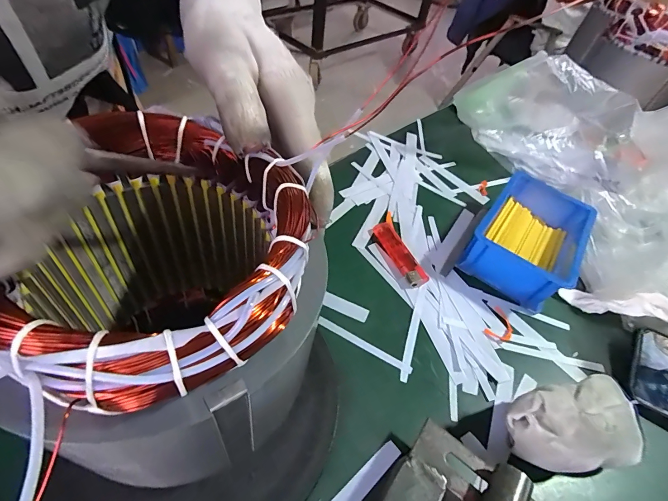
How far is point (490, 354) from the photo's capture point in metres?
0.319

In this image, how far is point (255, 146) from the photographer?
0.554 ft

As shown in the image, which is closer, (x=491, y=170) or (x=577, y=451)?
(x=577, y=451)

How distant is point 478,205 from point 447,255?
0.355 ft

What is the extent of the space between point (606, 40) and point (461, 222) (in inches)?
17.48

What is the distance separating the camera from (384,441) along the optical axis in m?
0.262

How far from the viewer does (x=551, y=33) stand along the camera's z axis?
182.7cm

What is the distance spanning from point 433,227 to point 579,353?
0.190m

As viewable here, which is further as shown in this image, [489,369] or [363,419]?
[489,369]

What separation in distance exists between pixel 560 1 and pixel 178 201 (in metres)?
2.155

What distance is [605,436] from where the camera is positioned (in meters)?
0.238

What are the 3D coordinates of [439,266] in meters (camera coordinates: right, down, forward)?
(0.113, 0.017, 0.378)

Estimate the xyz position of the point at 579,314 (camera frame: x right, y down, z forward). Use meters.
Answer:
(0.254, 0.067, 0.367)

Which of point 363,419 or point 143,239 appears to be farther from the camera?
point 363,419

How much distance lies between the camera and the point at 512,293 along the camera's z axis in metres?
0.363

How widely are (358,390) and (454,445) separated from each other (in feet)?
0.254

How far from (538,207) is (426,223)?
0.454ft

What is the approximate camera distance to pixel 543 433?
0.778 ft

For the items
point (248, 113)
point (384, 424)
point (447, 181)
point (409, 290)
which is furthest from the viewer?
point (447, 181)

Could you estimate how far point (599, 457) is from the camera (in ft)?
0.787

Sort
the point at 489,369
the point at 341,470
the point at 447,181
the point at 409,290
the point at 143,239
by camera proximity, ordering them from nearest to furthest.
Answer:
the point at 143,239 < the point at 341,470 < the point at 489,369 < the point at 409,290 < the point at 447,181

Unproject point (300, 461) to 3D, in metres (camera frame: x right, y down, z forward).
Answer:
(-0.022, 0.140, 0.235)

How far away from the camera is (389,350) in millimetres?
308
